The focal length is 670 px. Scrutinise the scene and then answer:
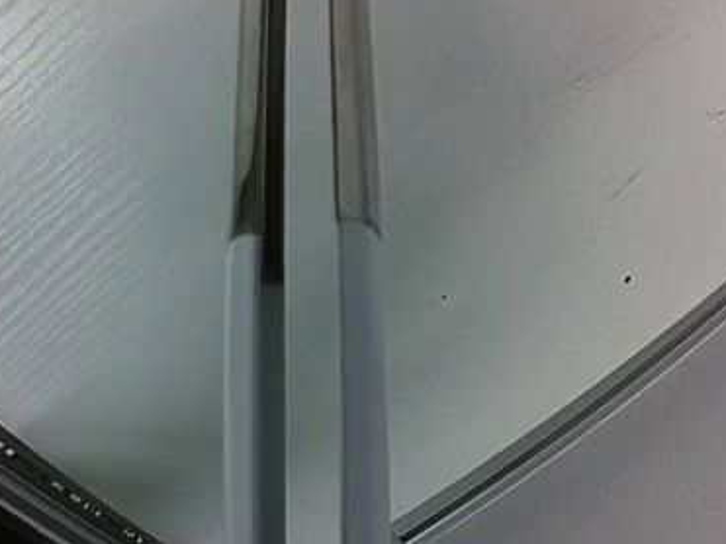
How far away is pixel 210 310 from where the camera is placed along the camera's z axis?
22.5cm

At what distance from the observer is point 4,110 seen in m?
0.171

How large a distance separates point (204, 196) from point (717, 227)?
23.0 cm

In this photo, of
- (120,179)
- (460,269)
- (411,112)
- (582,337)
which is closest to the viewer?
(120,179)

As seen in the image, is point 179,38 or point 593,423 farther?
point 593,423

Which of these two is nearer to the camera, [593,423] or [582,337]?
[582,337]

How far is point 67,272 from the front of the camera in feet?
0.659

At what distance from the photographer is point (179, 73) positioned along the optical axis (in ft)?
0.604

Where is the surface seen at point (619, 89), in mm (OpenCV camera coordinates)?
(96, -69, 234)

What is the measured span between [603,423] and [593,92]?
196 millimetres

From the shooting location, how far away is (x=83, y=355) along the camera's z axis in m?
0.216

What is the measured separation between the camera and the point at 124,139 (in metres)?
0.188

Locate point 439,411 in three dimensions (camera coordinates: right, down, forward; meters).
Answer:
(0.033, 0.059, 0.282)

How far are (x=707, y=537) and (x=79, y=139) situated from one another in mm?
316

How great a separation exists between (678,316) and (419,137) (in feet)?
0.565

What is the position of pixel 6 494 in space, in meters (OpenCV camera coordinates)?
(-0.135, 0.085, 0.223)

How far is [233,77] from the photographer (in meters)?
0.190

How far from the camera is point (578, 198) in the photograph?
25.2cm

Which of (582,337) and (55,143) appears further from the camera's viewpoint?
(582,337)

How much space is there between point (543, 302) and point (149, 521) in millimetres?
189

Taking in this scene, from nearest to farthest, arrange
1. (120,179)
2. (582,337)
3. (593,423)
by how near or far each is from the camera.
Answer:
(120,179) < (582,337) < (593,423)

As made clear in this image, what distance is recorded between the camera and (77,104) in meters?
0.178

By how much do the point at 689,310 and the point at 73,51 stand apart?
0.961ft
